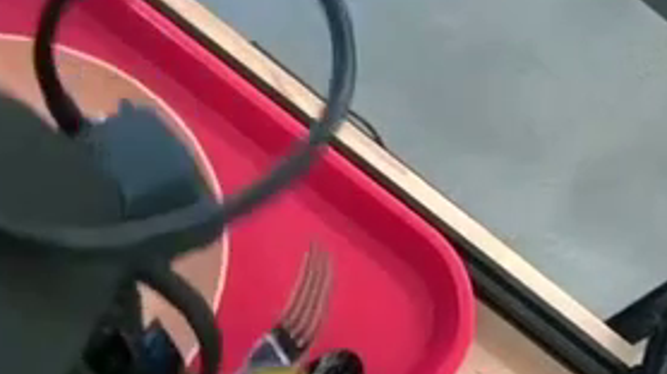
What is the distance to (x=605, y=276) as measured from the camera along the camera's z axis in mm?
1454

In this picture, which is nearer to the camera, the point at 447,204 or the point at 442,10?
the point at 447,204

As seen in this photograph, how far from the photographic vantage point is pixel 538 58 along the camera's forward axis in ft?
5.501

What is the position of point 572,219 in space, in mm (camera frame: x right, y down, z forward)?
(476, 62, 1502)

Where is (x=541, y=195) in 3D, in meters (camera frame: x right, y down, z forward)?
(0.415, 0.015, 1.519)

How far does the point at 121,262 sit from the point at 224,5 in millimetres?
1485

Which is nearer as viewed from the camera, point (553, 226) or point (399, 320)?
point (399, 320)

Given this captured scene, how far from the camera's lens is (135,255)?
0.186 metres

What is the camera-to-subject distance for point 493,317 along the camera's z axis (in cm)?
48.9

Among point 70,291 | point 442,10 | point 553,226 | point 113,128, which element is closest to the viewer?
point 70,291

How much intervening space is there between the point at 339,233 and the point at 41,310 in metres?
0.335

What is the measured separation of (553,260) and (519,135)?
278 mm

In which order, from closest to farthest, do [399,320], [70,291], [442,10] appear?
[70,291] → [399,320] → [442,10]

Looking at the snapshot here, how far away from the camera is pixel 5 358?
16.4cm

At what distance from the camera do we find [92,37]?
1.767 feet

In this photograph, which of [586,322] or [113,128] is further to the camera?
[586,322]

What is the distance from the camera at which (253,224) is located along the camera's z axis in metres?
0.496

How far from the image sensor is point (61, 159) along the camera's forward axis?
17.5 cm

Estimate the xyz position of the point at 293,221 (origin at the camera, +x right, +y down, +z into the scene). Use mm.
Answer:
(-22, 23, 501)

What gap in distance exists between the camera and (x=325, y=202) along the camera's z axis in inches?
19.98

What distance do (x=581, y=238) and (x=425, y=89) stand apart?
17.07 inches

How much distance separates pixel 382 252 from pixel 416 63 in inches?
46.16

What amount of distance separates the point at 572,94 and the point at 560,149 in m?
0.146
